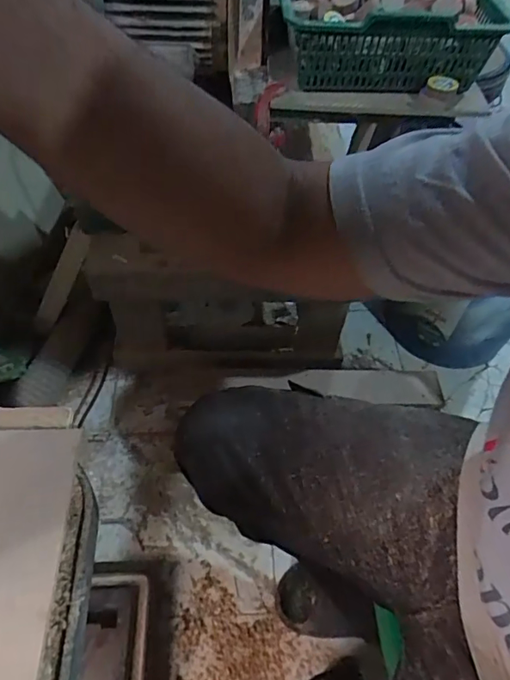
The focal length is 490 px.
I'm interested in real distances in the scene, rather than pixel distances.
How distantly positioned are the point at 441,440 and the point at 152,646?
539mm

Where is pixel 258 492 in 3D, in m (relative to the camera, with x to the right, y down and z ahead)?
(0.003, 0.165, 0.545)

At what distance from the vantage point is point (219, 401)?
0.600 metres

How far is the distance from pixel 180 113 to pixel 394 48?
0.362 m

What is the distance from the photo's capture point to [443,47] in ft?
1.595

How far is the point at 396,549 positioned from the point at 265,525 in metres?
0.146

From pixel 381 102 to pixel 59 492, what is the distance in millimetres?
489

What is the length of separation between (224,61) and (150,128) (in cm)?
56.4

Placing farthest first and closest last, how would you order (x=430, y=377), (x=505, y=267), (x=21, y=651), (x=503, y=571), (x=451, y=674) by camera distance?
(x=430, y=377)
(x=451, y=674)
(x=503, y=571)
(x=21, y=651)
(x=505, y=267)

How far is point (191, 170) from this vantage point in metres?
0.241

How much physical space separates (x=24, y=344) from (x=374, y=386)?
69.6 cm

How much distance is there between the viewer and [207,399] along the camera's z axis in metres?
0.608

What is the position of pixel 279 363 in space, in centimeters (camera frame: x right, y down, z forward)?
(4.6, 4.4, 95.2)

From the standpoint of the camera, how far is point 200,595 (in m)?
0.798

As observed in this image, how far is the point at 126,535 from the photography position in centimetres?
84.1

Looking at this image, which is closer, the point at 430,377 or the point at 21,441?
the point at 21,441

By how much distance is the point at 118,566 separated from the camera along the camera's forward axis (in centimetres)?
81.2

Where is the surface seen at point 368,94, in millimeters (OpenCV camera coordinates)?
(123, -267, 524)

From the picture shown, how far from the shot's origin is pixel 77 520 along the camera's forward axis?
380 millimetres

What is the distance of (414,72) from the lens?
1.668 ft

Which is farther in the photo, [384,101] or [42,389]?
[42,389]

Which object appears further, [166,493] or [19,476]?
[166,493]

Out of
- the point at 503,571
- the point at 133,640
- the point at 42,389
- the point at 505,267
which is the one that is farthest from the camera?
the point at 42,389
